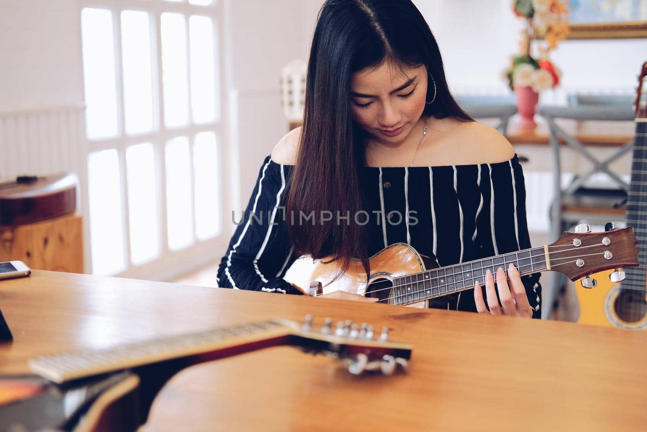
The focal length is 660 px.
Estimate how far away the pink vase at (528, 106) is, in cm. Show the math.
Endpoints: (526, 86), (526, 131)
True size ≈ 23.0 cm
Size in the image = 131 − 86 = 45 px
Depth = focal length × true size ÷ size in the image = 660 × 23.0 ÷ 45 = 337.3 cm
